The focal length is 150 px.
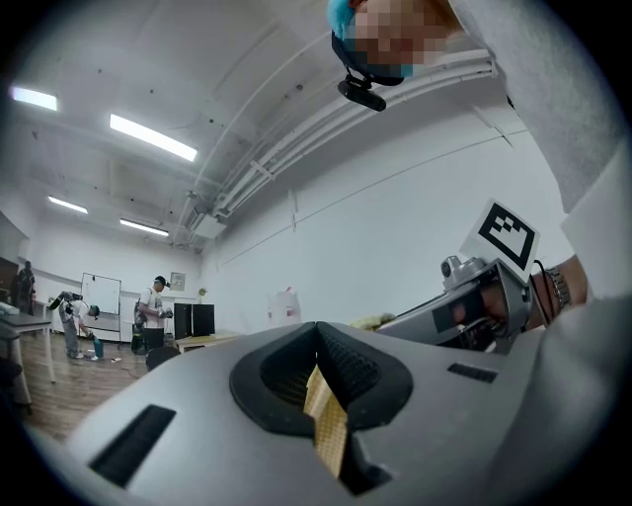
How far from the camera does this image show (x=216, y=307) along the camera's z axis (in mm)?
2891

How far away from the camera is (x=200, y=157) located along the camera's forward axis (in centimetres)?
198.5

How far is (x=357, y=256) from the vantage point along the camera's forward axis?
4.202 feet

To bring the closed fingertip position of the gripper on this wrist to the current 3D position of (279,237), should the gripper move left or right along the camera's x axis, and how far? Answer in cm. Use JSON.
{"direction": "left", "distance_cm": 46.4}

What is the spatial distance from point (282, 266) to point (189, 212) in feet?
9.374

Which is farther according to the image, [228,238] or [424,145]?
[228,238]

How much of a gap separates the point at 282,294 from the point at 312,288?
12.46 inches

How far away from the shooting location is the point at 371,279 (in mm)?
1170

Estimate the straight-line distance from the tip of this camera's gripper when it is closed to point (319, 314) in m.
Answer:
1.395

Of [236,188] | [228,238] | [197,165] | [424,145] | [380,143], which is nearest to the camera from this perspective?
[424,145]

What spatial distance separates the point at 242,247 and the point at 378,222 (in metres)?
2.314

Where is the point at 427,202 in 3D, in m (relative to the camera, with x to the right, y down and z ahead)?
(0.914, -0.392, 1.002)

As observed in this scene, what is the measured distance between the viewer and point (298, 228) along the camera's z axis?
1.786 meters

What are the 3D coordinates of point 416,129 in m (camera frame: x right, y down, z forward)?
(1.069, -1.263, 1.112)

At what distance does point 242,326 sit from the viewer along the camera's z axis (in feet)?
7.016

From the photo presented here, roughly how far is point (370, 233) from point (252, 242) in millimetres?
1902

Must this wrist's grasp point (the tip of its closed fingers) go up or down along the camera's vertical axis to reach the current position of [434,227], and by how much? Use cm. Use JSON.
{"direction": "up", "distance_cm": 22.7}

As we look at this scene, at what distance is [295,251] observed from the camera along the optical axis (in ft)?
5.693

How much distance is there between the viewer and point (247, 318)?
208.3cm

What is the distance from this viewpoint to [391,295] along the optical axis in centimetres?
104.8

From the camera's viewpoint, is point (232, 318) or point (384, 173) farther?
point (232, 318)

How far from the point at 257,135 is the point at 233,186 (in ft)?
3.151

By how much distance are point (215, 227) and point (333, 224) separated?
2671mm

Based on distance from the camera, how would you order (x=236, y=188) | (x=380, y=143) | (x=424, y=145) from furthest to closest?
1. (x=236, y=188)
2. (x=380, y=143)
3. (x=424, y=145)

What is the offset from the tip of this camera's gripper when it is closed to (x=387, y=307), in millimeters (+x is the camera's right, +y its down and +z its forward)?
(563, 392, 934)

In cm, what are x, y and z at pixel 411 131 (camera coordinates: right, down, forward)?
(102.1, -124.8, 114.5)

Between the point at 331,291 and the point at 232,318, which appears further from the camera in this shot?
the point at 232,318
